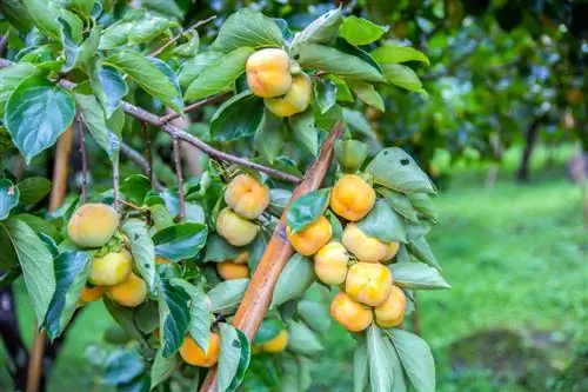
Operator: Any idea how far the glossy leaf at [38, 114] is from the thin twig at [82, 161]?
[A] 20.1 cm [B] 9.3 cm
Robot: [A] 20.1 cm
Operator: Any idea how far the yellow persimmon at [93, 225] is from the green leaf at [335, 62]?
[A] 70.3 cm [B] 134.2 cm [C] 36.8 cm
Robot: [C] 36.8 cm
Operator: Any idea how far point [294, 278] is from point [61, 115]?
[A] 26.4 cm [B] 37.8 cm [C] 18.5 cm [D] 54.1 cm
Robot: [B] 37.8 cm
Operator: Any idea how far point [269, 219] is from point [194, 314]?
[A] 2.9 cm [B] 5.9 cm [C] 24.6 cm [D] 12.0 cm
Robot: [C] 24.6 cm
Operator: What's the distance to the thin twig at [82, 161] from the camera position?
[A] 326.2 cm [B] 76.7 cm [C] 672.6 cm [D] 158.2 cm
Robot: [D] 158.2 cm
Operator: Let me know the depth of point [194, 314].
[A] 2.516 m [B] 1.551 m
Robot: [B] 1.551 m
